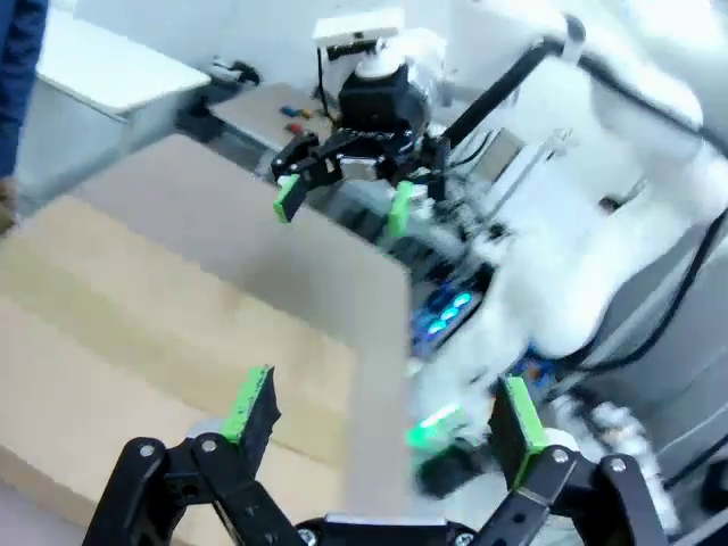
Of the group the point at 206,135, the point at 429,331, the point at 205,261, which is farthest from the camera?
the point at 206,135

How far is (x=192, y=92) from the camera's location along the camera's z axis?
97.19 inches

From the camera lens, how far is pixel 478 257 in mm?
1848

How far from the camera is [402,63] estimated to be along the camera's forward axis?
362 millimetres

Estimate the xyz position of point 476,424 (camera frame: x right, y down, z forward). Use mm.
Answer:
(225, 294, 778)

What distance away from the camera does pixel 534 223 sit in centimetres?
175.1

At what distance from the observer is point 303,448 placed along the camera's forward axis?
0.300 m

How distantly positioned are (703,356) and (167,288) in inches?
114.92

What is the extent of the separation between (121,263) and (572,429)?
0.994 m

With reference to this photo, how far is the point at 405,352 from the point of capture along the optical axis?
67.6 cm

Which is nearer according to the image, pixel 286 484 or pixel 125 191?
pixel 286 484

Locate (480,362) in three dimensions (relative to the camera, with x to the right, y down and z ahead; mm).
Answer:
(205, 147, 699)

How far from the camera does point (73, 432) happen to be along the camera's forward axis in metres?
0.199

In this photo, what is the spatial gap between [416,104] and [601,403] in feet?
3.503

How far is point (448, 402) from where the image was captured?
2.390 feet

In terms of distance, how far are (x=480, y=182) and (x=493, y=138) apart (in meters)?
0.290

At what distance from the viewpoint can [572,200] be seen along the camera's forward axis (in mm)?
1667

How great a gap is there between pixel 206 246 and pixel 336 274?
0.785 ft

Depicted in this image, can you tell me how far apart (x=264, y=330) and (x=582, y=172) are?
3.428 m

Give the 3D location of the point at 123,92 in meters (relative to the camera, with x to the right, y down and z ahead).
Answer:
(-0.569, -0.440, 0.788)

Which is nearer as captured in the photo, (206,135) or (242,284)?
(242,284)

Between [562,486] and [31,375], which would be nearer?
[562,486]

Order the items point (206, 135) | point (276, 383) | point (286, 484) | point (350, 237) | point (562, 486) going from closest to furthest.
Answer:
point (562, 486), point (286, 484), point (276, 383), point (350, 237), point (206, 135)
